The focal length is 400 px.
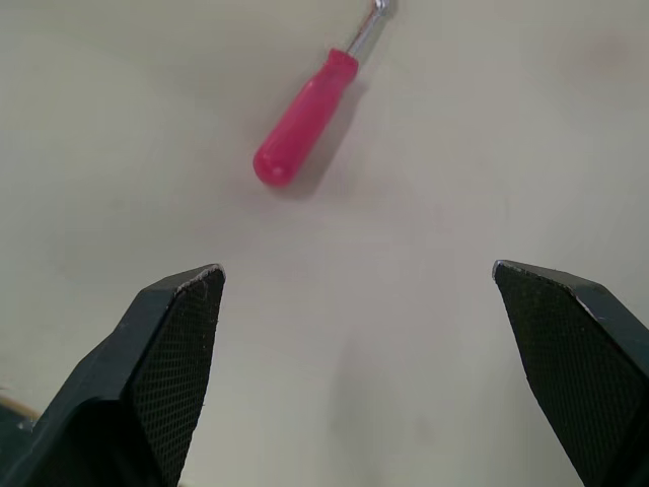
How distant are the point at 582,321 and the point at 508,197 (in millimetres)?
166

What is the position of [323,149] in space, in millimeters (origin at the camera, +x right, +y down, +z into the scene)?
(0, -49, 205)

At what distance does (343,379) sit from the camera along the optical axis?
17.0 centimetres

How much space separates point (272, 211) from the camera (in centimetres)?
18.9

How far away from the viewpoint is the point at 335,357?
17.2 cm

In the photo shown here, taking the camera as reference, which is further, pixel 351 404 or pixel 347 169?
pixel 347 169

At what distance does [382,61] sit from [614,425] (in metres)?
0.217

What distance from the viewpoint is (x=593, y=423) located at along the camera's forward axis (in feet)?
0.214

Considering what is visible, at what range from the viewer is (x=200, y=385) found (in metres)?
0.082

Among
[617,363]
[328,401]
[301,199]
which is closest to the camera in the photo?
[617,363]

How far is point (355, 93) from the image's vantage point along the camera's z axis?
0.219 metres

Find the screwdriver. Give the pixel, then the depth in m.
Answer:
(303, 121), 0.192 m

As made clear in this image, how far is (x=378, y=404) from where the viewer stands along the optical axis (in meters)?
0.169

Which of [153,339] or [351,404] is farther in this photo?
[351,404]

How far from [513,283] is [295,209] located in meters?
0.118

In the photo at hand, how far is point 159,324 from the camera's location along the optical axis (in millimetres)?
65

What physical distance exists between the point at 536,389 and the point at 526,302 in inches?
0.70

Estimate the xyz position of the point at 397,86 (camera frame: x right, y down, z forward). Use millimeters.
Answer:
(42, -91, 227)
